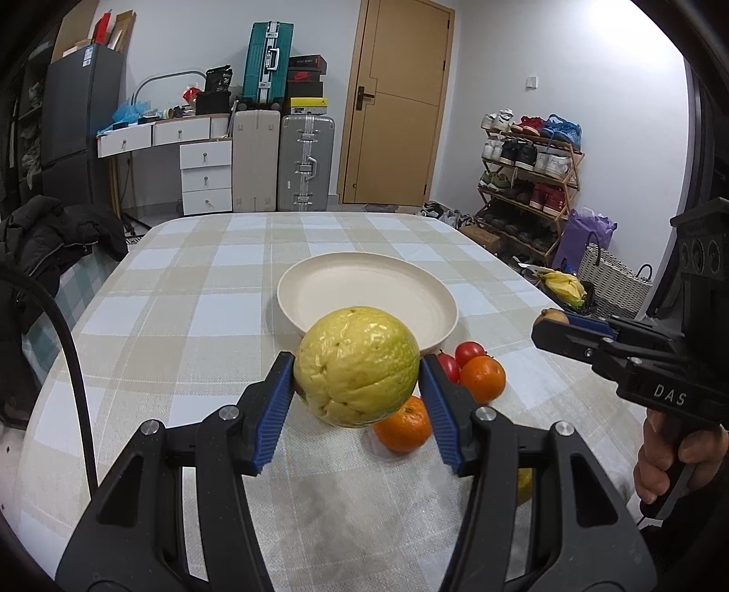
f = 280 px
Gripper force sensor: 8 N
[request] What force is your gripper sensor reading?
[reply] It reads 8 N.
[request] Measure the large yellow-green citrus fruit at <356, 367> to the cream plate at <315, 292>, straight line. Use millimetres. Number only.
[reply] 294
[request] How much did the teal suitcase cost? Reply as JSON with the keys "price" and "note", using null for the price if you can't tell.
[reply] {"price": null, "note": "I can't tell the price of the suitcase from a photo."}
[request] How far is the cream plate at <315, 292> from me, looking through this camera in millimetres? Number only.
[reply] 383
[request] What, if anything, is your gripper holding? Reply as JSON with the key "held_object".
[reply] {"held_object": "large yellow-green fruit"}
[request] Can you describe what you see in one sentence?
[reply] I see a table with a checked cloth, a cream plate and some fruit on it, in a room with suitcases, a wooden door and a full shoe rack in the background.
